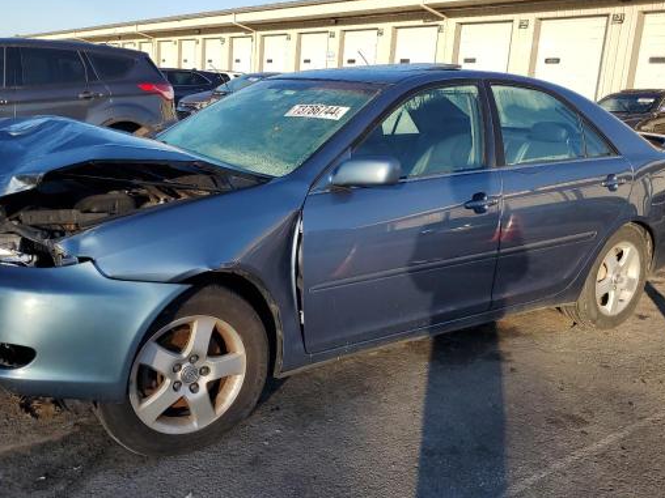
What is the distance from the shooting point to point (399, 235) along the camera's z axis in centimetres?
302

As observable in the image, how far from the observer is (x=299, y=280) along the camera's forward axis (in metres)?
2.78

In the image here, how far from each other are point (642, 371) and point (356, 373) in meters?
1.67

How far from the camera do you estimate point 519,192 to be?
3.54m

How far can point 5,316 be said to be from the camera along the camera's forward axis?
2.23 metres

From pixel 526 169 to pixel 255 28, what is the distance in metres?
25.9

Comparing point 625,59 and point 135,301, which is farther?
point 625,59

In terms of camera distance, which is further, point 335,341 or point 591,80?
point 591,80

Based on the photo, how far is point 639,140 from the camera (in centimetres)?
438

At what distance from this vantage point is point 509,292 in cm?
369

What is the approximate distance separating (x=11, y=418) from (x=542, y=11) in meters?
17.7

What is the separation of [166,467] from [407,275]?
1.39 m

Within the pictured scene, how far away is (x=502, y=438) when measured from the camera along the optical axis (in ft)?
9.73

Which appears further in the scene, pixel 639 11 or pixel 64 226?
pixel 639 11

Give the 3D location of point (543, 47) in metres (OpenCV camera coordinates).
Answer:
(5.77, -5.52, 17.63)

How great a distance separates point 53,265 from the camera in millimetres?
2341

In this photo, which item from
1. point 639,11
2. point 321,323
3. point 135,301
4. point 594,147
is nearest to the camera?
point 135,301

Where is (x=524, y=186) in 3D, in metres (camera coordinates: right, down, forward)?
(1.06, -0.35, 3.57)

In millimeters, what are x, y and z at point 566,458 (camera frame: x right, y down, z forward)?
(1013, 909, 2843)

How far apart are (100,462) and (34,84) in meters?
5.75

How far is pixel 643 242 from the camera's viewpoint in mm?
4408

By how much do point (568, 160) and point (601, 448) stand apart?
1.74 meters

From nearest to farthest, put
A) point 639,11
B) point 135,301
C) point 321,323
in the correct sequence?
point 135,301, point 321,323, point 639,11
